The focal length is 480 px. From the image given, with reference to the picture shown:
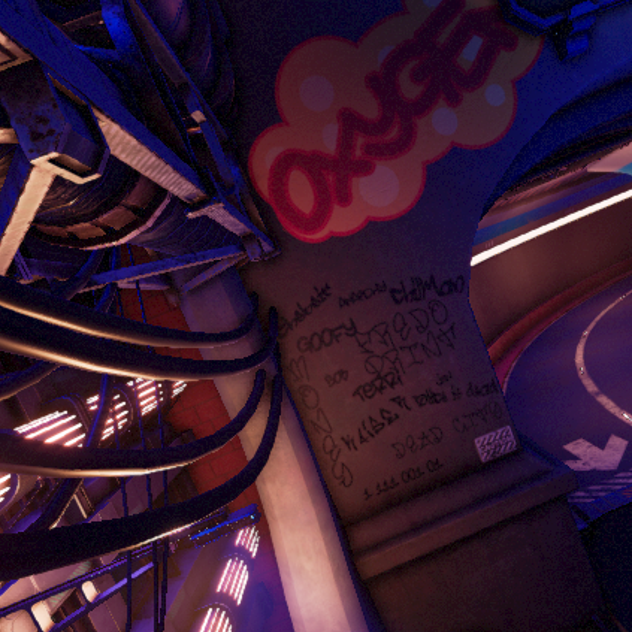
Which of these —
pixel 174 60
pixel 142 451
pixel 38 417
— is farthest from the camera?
pixel 38 417

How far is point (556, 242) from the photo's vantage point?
158ft

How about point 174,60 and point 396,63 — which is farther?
point 396,63

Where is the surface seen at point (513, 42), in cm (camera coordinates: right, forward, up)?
(431, 1026, 587)

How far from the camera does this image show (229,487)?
4.34 m

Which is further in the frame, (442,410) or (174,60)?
(442,410)

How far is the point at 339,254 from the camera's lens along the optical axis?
34.7 feet

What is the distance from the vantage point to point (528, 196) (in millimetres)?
41905

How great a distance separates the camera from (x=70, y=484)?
4037mm

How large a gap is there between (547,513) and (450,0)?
11.5 meters

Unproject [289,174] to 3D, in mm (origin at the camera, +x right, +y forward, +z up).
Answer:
(-489, 10574, 2983)

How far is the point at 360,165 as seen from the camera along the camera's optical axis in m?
10.5

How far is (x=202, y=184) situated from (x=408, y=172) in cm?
690

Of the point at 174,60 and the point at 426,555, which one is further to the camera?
the point at 426,555

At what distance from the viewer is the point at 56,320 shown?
3.07m

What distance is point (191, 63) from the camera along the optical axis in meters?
7.27

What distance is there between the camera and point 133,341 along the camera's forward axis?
4005 mm

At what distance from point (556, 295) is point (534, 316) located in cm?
548

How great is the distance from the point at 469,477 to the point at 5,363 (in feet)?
30.6

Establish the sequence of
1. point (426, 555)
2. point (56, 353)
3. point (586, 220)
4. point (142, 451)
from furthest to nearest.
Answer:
1. point (586, 220)
2. point (426, 555)
3. point (142, 451)
4. point (56, 353)

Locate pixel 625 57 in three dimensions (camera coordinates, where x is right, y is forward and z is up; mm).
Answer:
(6864, 10151, 5698)

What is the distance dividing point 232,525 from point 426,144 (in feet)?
28.3

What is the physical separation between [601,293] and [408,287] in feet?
145
